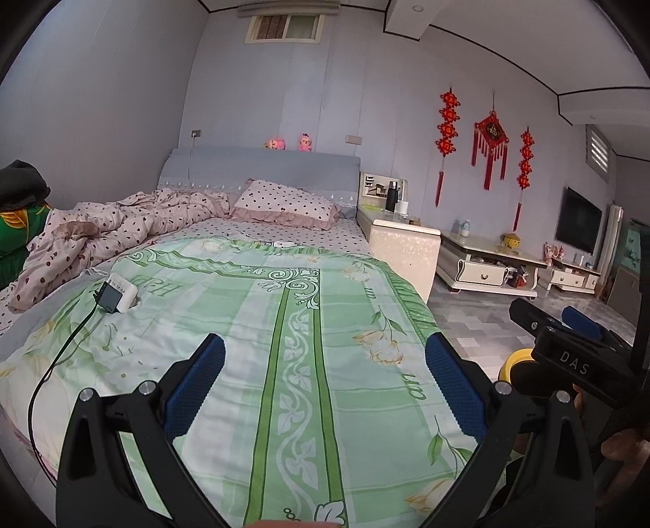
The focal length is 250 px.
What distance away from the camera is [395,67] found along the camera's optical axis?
2.021 meters

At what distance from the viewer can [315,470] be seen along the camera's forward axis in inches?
8.50

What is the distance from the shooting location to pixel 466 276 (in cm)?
205.3

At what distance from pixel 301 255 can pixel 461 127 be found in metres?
2.544

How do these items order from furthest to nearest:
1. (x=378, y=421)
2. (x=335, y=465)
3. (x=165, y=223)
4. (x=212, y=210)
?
(x=212, y=210) → (x=165, y=223) → (x=378, y=421) → (x=335, y=465)

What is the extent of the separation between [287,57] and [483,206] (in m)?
2.830

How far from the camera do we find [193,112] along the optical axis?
2.178 metres

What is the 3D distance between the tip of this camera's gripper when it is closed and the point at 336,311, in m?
0.485

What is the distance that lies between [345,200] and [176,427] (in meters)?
2.180

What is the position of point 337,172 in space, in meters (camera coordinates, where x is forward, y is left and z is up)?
(2.197, -0.105, 0.842)

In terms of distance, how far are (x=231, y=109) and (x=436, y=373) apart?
115.17 inches

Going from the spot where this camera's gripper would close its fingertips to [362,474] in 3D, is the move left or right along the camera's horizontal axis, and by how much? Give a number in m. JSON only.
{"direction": "right", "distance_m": 0.043}

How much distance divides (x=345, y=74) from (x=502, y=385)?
113.05 inches

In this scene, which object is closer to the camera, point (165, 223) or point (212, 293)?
point (212, 293)

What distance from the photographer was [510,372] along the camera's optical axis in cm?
39.4

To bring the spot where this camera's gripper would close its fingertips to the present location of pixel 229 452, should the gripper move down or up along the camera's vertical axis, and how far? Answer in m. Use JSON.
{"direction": "down", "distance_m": 0.195}

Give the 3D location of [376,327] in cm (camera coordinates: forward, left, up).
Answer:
(54.3, -11.3, -14.3)

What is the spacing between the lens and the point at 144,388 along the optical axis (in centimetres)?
6.4

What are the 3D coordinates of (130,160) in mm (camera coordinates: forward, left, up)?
(1567, 1749, 919)

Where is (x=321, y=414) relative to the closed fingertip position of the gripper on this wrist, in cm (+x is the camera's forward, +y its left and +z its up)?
(17.7, 0.7, -17.8)

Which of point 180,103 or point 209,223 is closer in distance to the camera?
point 209,223

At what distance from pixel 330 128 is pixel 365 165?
1.744ft

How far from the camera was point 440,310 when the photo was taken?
1.772 metres

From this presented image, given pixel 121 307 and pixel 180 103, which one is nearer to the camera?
pixel 121 307

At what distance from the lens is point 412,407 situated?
319 mm

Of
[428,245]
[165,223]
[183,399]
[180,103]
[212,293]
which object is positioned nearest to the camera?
[183,399]

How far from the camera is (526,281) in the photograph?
2.214m
